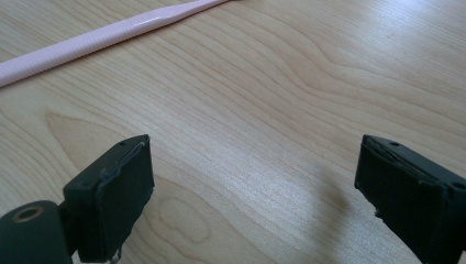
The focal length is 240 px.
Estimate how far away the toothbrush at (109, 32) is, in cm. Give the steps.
Actual size ≈ 1.1 cm
Endpoints: (107, 25), (114, 43)
Size in the image = √((114 - 107)² + (43 - 25)²) = 19 px
Depth = focal length × actual size / size in the image = 240 × 1.1 / 19 = 13.9 cm
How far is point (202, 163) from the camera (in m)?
0.112
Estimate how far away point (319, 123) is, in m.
0.123
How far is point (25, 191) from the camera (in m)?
0.103
